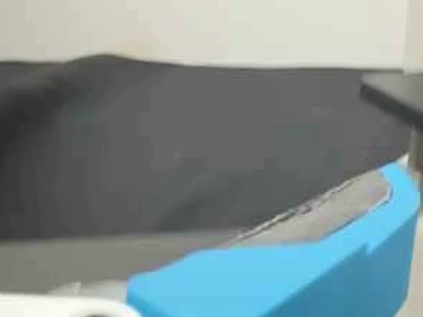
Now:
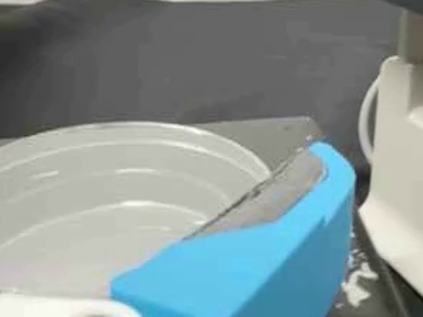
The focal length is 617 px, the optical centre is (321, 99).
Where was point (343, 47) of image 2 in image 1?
[351, 125]
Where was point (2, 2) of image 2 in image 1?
[19, 58]
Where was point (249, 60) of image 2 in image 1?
[258, 134]
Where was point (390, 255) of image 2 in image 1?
out of view
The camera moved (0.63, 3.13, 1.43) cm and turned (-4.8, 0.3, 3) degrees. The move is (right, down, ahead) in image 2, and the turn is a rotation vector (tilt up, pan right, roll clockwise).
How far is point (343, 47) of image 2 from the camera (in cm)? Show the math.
Match in image 1: (351, 125)
Lens distortion: small
Without the rotation = (351, 125) rotated by (4.8, -0.3, -3) degrees = (348, 72)
Disparity in y = 72 − 47 = 25 px
Pixels from centre = 72 − 99 = -27 px
Depth = (focal length × move down − pixels from centre × move ahead) / disparity = (617 × 3.13 − (-27) × 1.43) / 25 = (1931.21 − (-38.61)) / 25 = 1969.82 / 25 = 78.8 cm
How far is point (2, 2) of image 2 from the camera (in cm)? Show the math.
Match in image 1: (19, 58)
Lens distortion: too large to triangulate
Depth ≈ 109.0 cm
